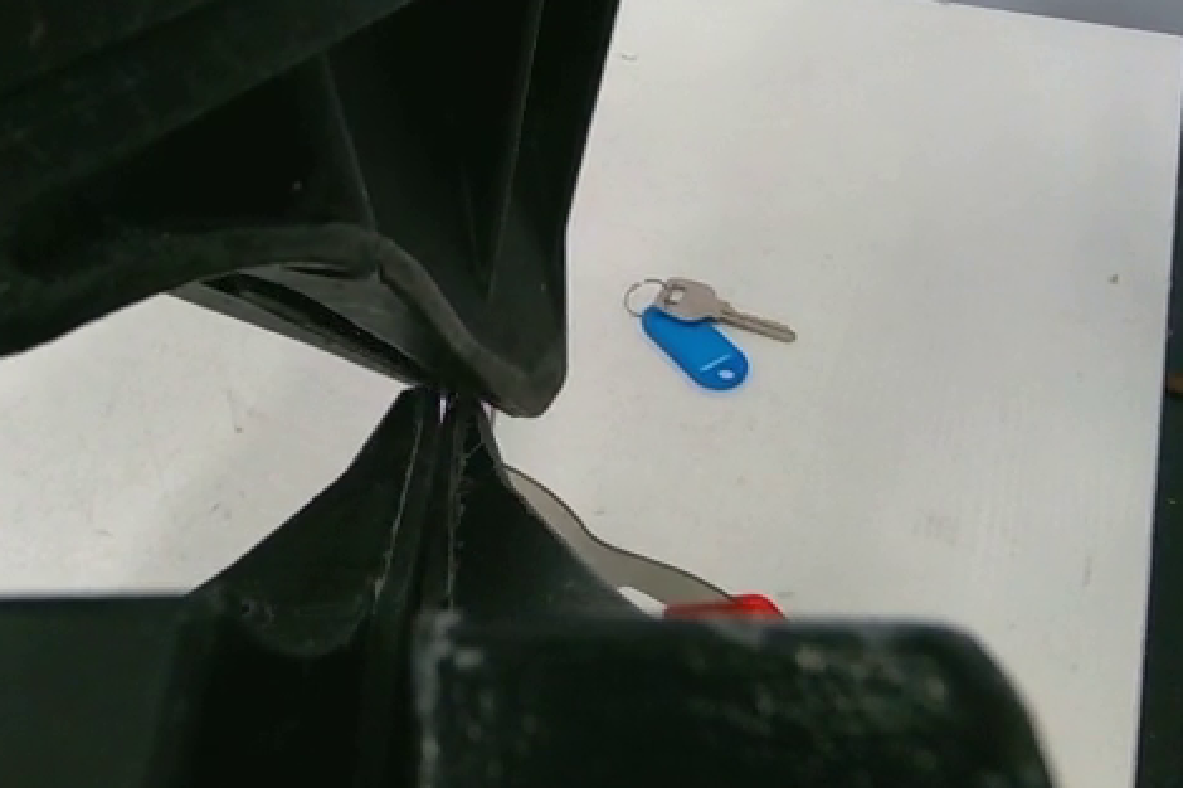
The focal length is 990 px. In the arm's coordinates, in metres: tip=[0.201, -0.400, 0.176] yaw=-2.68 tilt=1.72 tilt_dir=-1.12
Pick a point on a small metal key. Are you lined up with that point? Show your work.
Small metal key: pixel (685, 298)
Spot straight below the gripper: (442, 416)
Gap right in the image ≈ 0.071 m
Gap up in the image ≈ 0.189 m
Image right, in the arm's axes = (cos(yaw), sin(yaw)) = (cos(-2.68), sin(-2.68)) = (-0.895, -0.445)
Image up, in the arm's axes = (-sin(yaw), cos(yaw)) = (0.445, -0.895)
Move = gap right × image right + gap up × image up = 0.071 × (-0.895, -0.445) + 0.189 × (0.445, -0.895) = (0.021, -0.201) m
New position = tip + move = (0.201, -0.400) + (0.021, -0.201) = (0.222, -0.601) m
Distance to move = √(0.021² + (-0.201)²) = 0.202 m
Lined up (within 0.02 m)? 0.202 ≥ 0.02, so no
